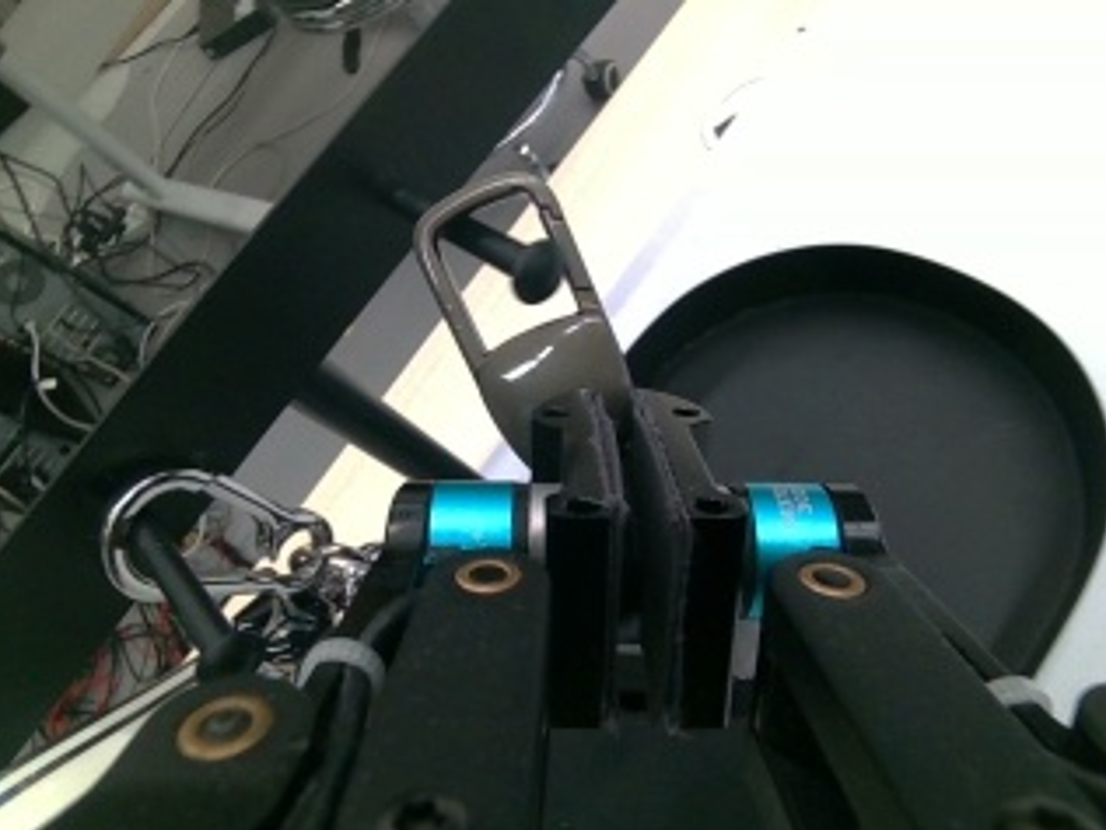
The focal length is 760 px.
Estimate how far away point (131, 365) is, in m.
1.42
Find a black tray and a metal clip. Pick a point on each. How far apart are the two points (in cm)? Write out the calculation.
Black tray: pixel (876, 376), depth ≈ 26.4 cm
Metal clip: pixel (215, 488), depth ≈ 12.3 cm
Difference across the image ≈ 17.2 cm
Depth difference = 26.4 - 12.3 = 14.1 cm
Straight-line distance = sqrt(difference across the image^2 + depth difference^2) = sqrt(17.2^2 + 14.1^2) = 22.2 cm
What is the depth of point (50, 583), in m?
0.12
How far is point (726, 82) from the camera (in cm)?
36.6
